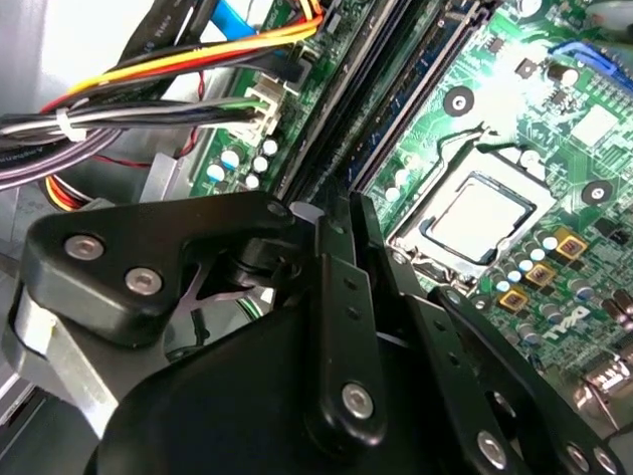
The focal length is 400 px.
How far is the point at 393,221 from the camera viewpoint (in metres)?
0.18

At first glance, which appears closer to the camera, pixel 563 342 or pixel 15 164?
pixel 15 164

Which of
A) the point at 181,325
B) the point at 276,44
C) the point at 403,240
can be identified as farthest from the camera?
the point at 181,325

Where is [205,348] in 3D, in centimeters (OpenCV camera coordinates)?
(-1.9, 1.9, 6.9)

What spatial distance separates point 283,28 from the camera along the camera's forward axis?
11.4cm

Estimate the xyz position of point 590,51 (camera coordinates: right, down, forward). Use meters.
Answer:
(0.091, -0.062, 0.130)

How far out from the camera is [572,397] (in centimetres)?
21.8

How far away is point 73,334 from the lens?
0.07 metres

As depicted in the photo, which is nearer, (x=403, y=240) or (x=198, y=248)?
(x=198, y=248)

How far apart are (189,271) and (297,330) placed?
2.8cm

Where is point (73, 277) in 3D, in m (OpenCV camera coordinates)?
(-0.040, 0.007, 0.065)

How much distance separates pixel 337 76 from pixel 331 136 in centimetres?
2.3

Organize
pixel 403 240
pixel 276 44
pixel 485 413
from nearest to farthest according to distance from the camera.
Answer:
pixel 485 413
pixel 276 44
pixel 403 240

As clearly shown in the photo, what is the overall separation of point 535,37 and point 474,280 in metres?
0.11

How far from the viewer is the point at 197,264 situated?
0.300 ft

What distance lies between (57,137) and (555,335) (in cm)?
24.4

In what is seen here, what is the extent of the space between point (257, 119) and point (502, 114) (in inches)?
3.80

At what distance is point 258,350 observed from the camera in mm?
72

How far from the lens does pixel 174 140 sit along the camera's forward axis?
0.19 metres

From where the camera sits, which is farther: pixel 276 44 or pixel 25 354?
pixel 276 44

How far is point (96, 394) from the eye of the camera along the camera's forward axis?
6.4 centimetres

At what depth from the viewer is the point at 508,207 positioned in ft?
0.57

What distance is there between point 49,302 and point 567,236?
192 millimetres
